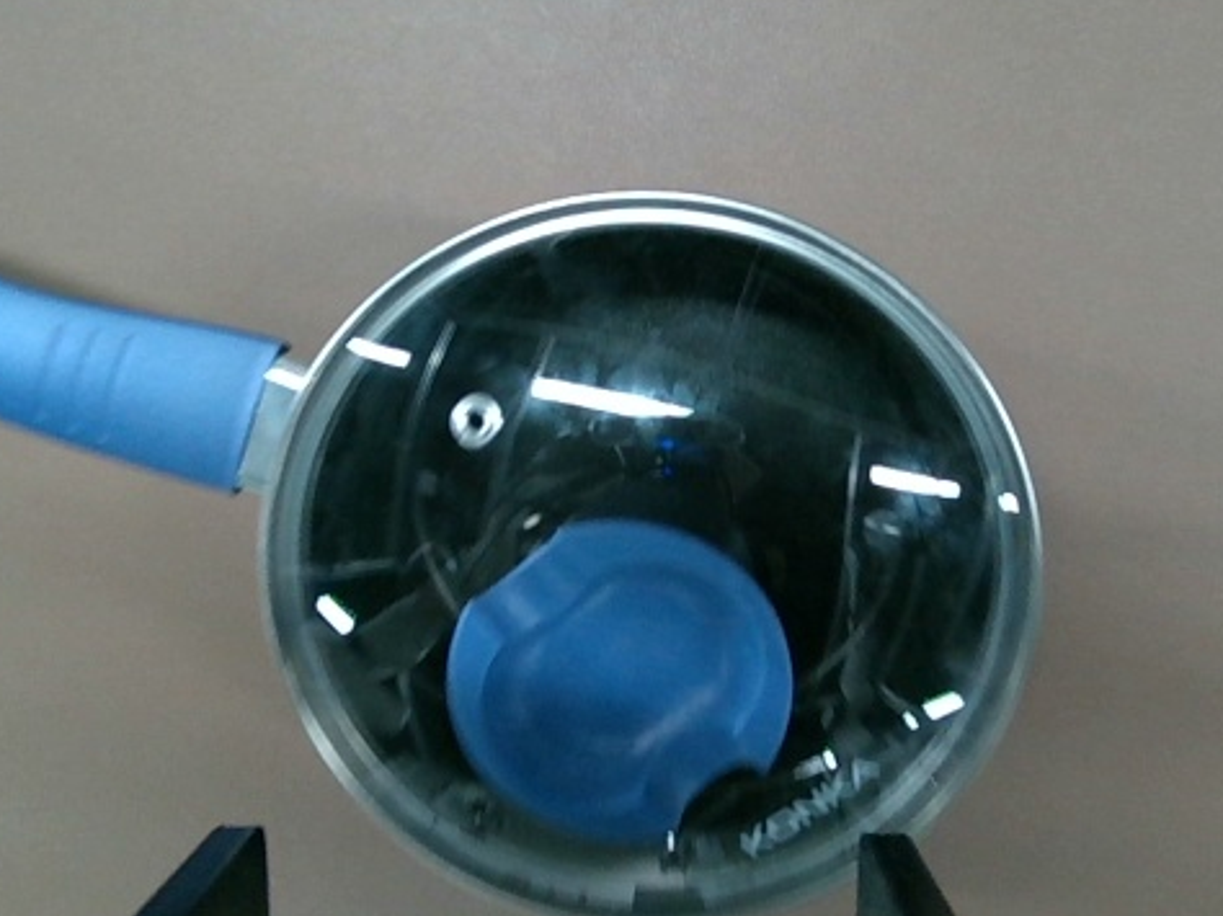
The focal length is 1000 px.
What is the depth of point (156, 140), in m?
0.291
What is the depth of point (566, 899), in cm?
23.8
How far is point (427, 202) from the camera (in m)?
0.290
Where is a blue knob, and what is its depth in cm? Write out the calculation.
Pixel: (617, 669)
Edge pixels: (476, 770), (758, 589)
Size in pixels = sqrt((758 - 476)^2 + (770 - 589)^2) = 335 px
Physical size: about 6.1 cm
Depth = focal length * physical size / size in pixels = 1000 * 6.1 / 335 = 18.2 cm
